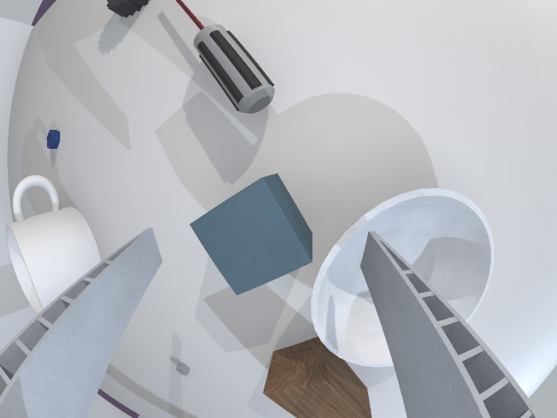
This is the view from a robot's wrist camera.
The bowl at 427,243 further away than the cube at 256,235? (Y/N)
Y

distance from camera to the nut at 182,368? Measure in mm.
158

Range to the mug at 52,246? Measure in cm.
10.5

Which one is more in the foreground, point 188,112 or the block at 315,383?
block at 315,383

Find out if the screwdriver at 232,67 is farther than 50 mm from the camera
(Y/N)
Y

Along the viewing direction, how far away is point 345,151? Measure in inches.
4.2

